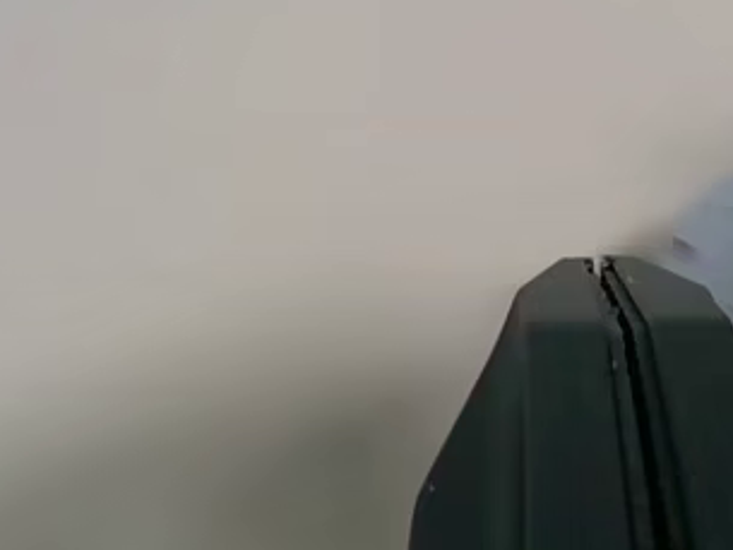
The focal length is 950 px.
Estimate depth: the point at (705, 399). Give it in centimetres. The point at (705, 399) sits 6.5cm from the camera.
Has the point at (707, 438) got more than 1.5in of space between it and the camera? yes
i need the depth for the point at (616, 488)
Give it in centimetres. Along the camera's viewing axis, the point at (616, 488) is 6.1cm out.
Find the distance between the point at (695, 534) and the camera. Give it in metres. The point at (695, 534) has a depth from the camera of 0.057m.
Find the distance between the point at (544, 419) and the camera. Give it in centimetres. In camera coordinates, the point at (544, 419) has a depth of 6.6cm.
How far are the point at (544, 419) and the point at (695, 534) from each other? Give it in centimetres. The Euclidean distance from the point at (544, 419) to the point at (695, 534) measures 1.3cm.
